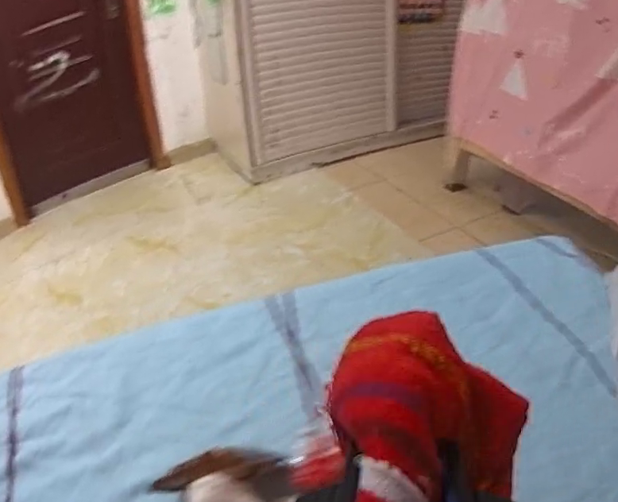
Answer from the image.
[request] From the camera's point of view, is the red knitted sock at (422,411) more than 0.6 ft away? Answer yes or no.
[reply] No
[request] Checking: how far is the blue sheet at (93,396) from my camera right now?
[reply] Roughly 0.9 ft
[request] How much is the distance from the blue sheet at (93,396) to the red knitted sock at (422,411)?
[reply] Roughly 0.8 ft
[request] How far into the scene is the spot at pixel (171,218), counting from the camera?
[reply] Roughly 6.8 ft
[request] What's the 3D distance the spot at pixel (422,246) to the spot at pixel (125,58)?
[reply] Roughly 5.8 ft
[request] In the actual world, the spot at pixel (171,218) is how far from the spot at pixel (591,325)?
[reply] Roughly 6.5 ft
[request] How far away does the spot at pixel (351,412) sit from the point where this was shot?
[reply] Roughly 0.3 ft
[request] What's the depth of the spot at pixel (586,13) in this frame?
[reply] Roughly 4.2 ft
